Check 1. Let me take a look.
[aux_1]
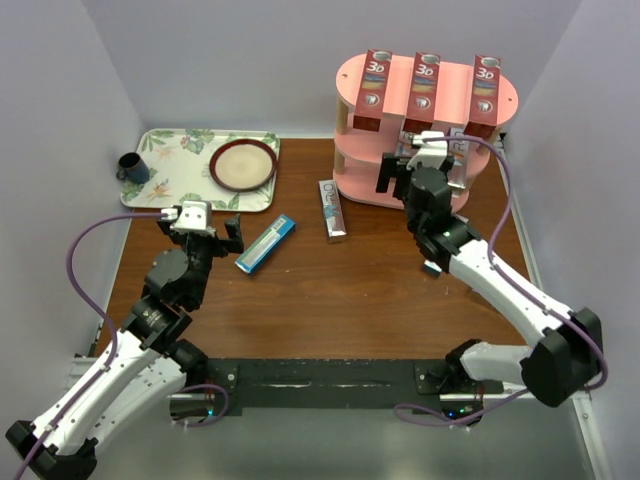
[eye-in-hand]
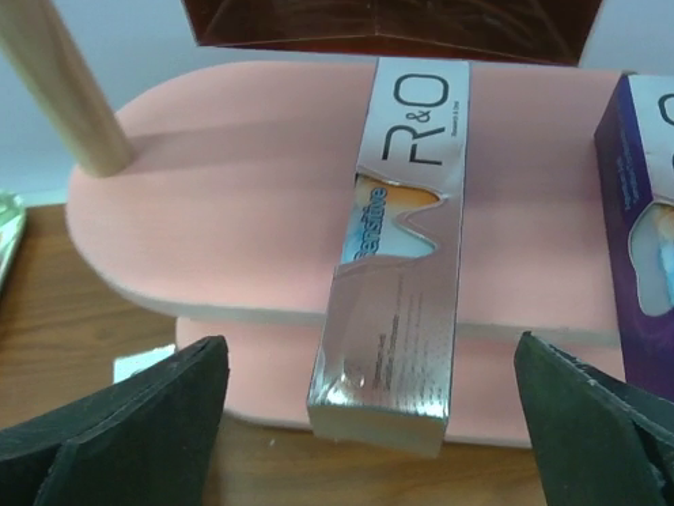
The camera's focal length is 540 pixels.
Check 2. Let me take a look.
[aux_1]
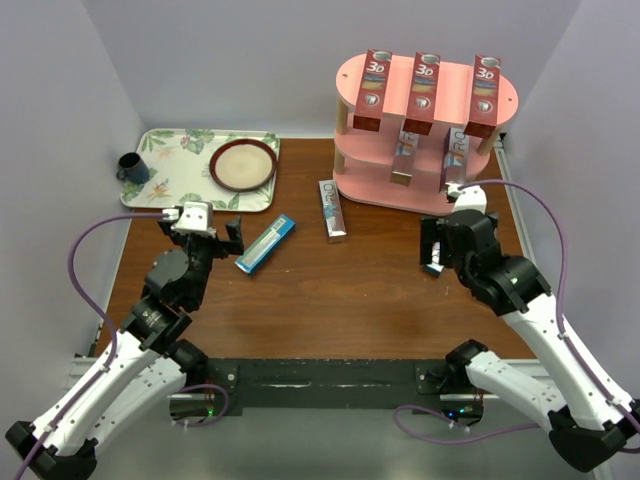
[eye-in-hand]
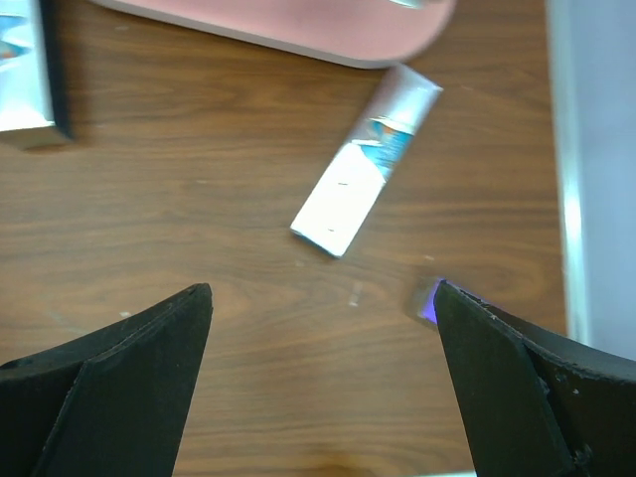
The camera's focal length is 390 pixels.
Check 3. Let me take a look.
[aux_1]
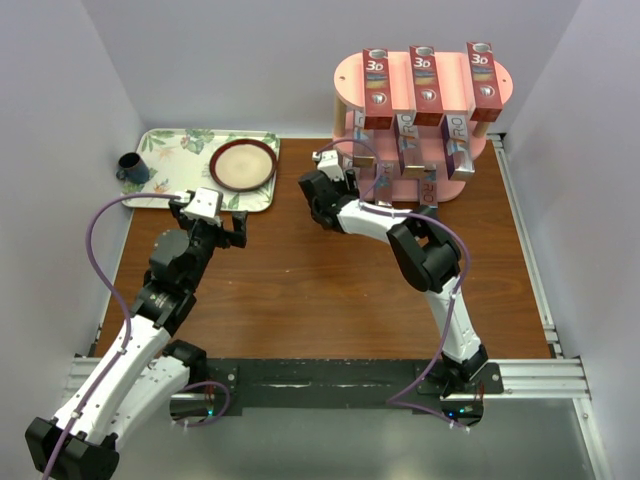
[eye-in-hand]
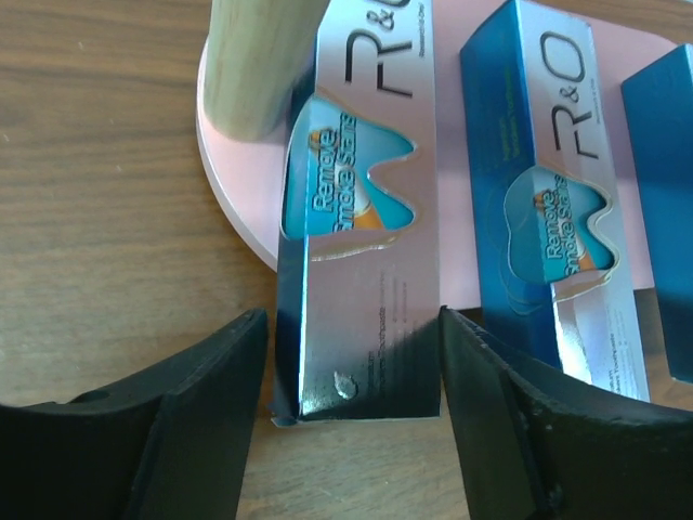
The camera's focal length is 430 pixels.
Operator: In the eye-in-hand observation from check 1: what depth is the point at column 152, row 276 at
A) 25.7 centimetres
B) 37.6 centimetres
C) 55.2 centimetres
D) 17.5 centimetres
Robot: A
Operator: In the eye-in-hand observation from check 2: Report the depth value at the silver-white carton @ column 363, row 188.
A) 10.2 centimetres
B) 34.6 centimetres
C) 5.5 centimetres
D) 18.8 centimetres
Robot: B
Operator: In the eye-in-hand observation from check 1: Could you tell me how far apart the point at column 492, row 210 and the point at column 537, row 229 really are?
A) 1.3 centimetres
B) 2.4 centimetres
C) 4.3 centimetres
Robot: B
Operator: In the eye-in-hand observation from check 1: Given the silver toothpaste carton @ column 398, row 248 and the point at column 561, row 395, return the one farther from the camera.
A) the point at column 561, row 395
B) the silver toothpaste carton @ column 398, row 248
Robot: B
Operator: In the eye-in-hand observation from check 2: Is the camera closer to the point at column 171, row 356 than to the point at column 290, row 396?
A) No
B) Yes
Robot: B
